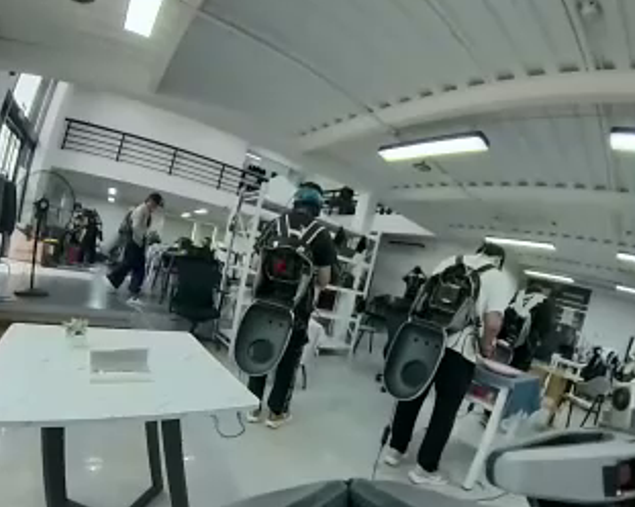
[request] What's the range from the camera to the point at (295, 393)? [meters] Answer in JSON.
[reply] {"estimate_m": 2.67}
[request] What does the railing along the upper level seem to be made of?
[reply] The railing seems to be made of dark metal.
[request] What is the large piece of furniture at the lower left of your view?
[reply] It is a table with a white top and dark legs.
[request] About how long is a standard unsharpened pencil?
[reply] A standard unsharpened pencil is about 19 centimetres long.
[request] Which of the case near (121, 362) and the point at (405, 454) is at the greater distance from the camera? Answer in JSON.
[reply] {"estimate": "point at (405, 454)"}
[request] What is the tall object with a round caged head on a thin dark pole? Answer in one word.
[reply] Fan
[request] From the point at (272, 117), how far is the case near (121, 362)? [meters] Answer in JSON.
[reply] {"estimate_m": 3.74}
